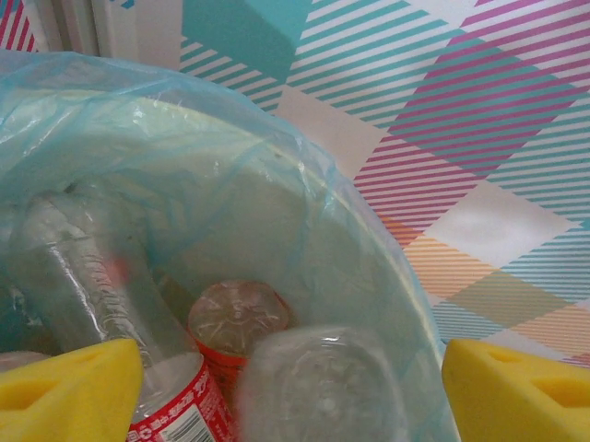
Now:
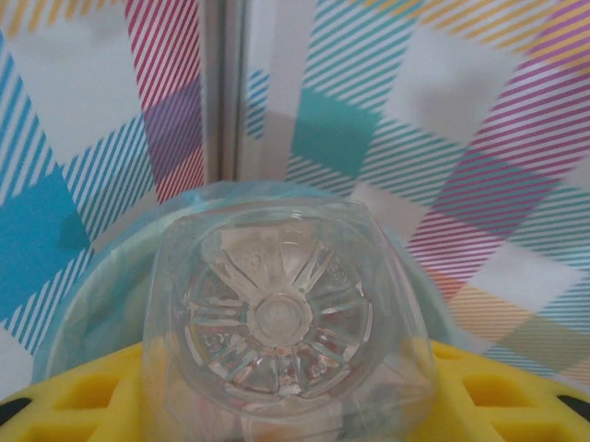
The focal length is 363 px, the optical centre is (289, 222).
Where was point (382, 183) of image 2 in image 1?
[320, 91]
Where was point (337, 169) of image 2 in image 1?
[256, 68]
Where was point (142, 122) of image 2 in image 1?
out of view
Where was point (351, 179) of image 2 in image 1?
[277, 82]
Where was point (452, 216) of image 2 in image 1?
[415, 144]
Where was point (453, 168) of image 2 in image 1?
[427, 67]
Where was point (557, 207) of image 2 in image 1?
[564, 133]
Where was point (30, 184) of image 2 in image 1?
out of view
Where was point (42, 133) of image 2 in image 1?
out of view
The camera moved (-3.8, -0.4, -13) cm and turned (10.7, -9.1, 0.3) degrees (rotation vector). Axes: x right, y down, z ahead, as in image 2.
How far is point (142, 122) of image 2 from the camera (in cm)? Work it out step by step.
Same point in image 1: out of view, so can't triangulate
Depth ≈ 31.2 cm
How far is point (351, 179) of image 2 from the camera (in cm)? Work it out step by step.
Same point in image 1: (277, 82)
Lens distortion: small
Without the rotation = (277, 82) rotated by (-10.7, 9.1, -0.3) degrees = (334, 155)
Parallax in y = 155 - 179 = -24 px
Pixels from centre = 155 - 222 = -67 px
Depth = (focal length * move down - pixels from centre * move ahead) / parallax = (363 * (-0.4) - (-67) * (-13)) / (-24) = (-145.2 - 871) / (-24) = -1016.2 / (-24) = 42.3 cm
